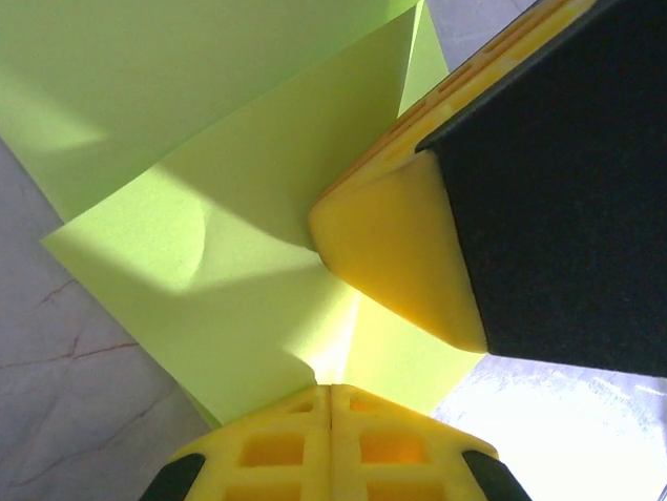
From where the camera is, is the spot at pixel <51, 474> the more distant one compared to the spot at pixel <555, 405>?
No.
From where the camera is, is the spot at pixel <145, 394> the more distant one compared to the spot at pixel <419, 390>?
No.
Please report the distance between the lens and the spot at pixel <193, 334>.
78 millimeters.
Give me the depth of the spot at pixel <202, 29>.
75 millimeters.
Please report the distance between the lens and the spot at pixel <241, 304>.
82 millimeters.
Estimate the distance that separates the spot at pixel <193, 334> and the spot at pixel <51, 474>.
32 millimeters.
